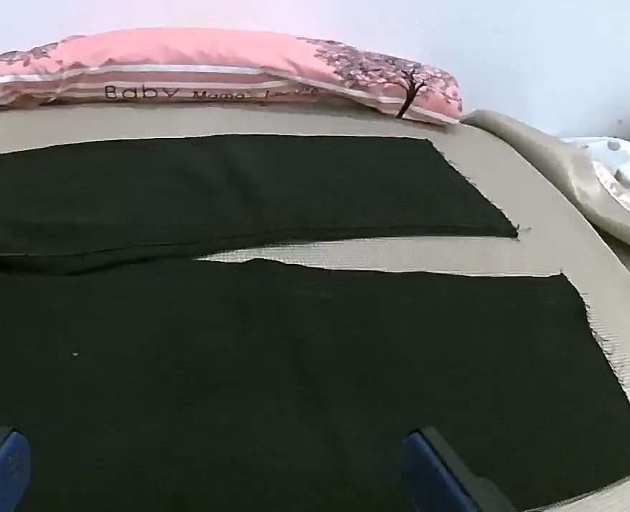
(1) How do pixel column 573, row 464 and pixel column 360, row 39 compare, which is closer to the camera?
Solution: Pixel column 573, row 464
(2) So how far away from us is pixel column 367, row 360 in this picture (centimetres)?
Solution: Approx. 26.1 cm
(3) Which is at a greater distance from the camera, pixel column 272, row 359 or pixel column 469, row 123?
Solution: Pixel column 469, row 123
